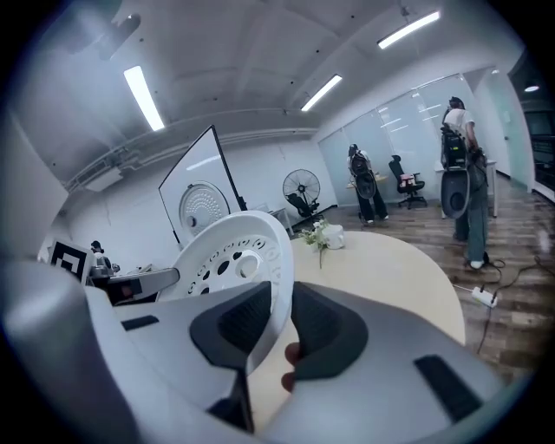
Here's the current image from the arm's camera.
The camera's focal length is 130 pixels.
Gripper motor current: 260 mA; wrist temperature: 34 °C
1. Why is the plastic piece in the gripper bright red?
The plastic piece in the gripper is white, not red.
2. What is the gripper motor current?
260 mA
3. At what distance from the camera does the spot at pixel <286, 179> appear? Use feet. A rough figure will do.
9
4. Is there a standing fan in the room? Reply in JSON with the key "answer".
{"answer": "yes"}
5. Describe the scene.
A gripper holds a white piece with holes in it near a pale, rounded table in an office-like room. Two people wearing backpack-like gear stand on the right, near frosted glass panels and an office chair. A large fan stands by the back wall, and a mirror or glossy panel is on the left.
